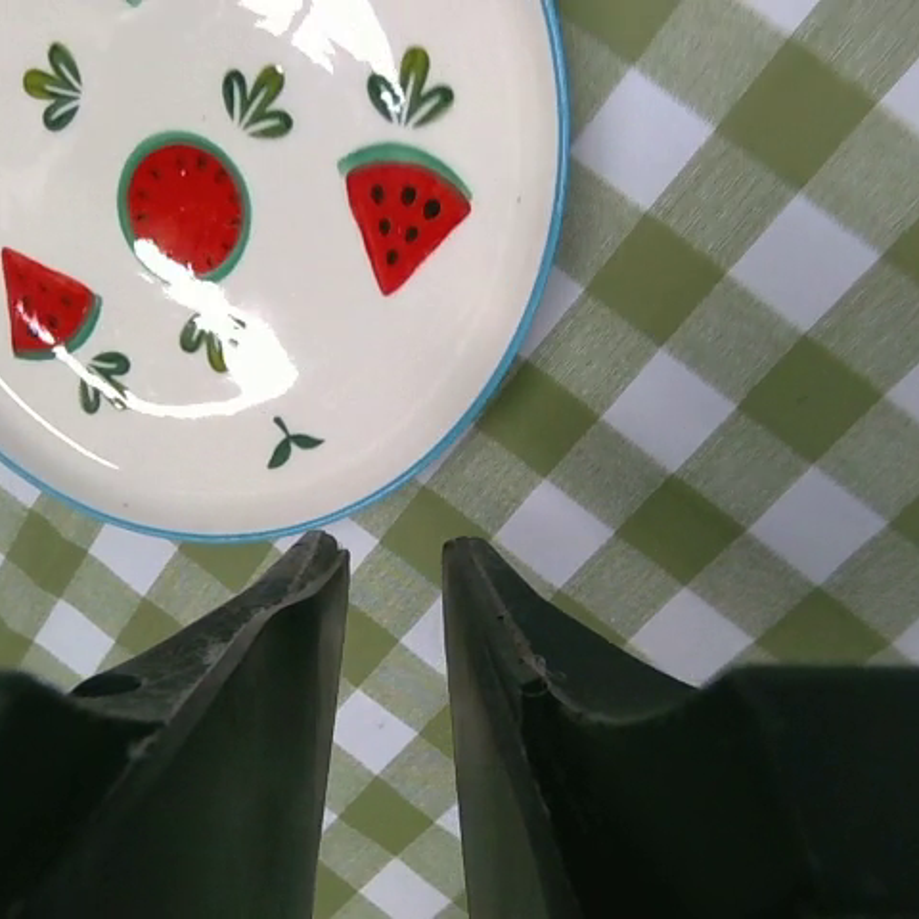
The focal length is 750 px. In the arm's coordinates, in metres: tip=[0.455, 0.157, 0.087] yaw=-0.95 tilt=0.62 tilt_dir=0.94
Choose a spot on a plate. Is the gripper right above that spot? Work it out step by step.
Plate: at (211, 253)
Where the gripper would land: (450, 449)
Gap right in the picture ≈ -0.067 m
Gap up in the picture ≈ 0.054 m
Picture right, in the arm's axes = (cos(yaw), sin(yaw)) = (cos(-0.95), sin(-0.95)) = (0.582, -0.813)
Picture up, in the arm's axes = (-sin(yaw), cos(yaw)) = (0.813, 0.582)
Move = gap right · picture right + gap up · picture up = -0.067 · (0.582, -0.813) + 0.054 · (0.813, 0.582) = (0.005, 0.086) m
New position = tip + move = (0.455, 0.157) + (0.005, 0.086) = (0.460, 0.243) m
Distance to move = √(0.005² + 0.086²) = 0.086 m
Lined up (within 0.02 m)? 0.086 ≥ 0.02, so no
